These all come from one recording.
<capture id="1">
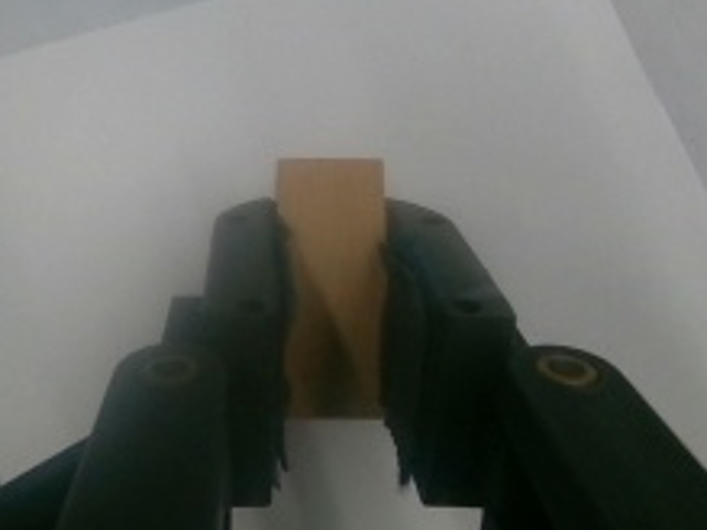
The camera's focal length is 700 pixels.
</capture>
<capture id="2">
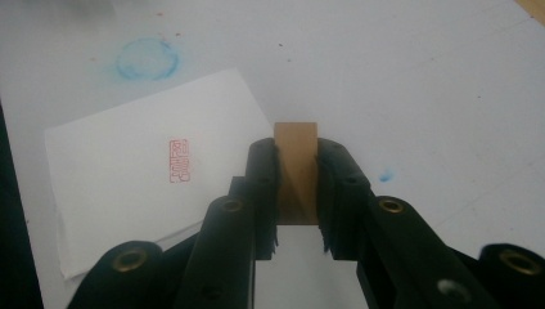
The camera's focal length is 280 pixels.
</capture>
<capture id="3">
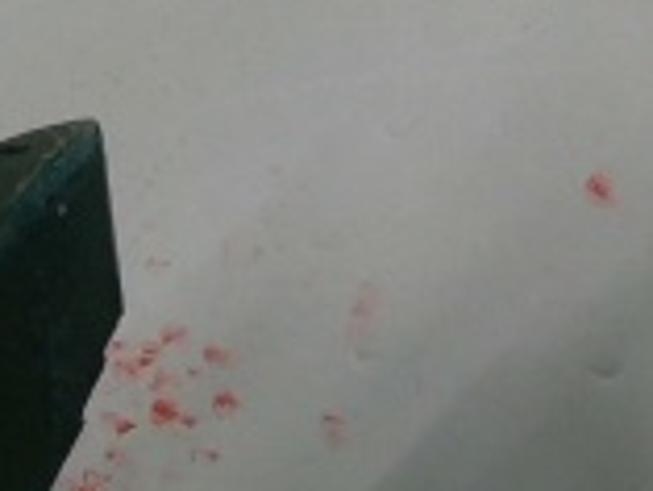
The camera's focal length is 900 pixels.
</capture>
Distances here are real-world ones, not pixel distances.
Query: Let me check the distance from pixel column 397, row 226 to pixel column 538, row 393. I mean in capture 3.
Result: 3.6 cm.
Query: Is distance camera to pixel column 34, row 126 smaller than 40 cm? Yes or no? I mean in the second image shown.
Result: Yes.
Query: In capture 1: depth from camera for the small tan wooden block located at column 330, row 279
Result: 9.7 cm.
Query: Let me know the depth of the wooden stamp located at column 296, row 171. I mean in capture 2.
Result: 10.2 cm.
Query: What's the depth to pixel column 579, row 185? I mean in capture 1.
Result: 12.6 cm.
